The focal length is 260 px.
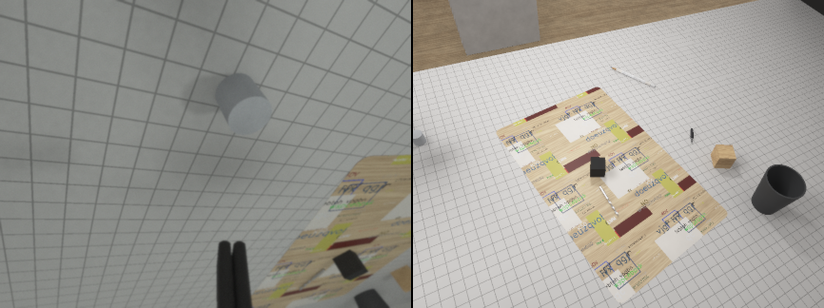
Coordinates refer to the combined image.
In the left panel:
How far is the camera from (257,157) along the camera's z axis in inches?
7.26

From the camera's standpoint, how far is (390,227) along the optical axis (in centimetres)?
34.7

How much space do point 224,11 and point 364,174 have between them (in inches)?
7.87

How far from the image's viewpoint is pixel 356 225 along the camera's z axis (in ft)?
1.029

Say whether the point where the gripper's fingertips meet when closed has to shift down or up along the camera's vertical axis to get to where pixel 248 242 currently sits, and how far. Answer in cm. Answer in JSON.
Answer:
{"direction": "down", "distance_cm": 5.4}

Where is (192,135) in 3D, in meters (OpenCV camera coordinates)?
(-0.008, -0.011, 0.156)

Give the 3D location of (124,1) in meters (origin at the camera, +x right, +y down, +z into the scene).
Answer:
(-0.031, -0.059, 0.102)

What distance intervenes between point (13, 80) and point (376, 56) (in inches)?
7.18

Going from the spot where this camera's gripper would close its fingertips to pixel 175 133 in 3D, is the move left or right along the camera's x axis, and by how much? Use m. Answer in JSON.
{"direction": "left", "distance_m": 0.026}

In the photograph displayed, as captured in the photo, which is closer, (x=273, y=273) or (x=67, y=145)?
(x=67, y=145)

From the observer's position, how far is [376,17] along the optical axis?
0.133m

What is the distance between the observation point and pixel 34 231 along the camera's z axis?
0.181m

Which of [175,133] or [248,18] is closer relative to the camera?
[248,18]

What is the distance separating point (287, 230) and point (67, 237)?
20.7 centimetres

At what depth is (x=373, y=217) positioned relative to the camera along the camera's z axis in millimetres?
311

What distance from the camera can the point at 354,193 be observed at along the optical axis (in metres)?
0.257

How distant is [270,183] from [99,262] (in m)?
0.162

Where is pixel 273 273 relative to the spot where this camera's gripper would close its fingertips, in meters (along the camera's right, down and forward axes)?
(0.083, 0.125, 0.260)

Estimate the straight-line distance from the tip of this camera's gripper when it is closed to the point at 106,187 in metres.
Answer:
0.102

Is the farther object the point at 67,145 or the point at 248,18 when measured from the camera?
the point at 67,145

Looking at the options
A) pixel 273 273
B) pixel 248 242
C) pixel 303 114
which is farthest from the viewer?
pixel 273 273

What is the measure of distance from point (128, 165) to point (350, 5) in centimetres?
14.3

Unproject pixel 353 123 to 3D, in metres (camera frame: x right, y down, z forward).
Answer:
(0.103, -0.022, 0.184)

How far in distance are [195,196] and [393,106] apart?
154 millimetres

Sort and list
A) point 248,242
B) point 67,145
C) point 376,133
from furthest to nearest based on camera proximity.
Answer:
point 248,242, point 376,133, point 67,145

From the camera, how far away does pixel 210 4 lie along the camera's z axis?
0.360 ft

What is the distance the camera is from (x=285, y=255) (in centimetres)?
32.4
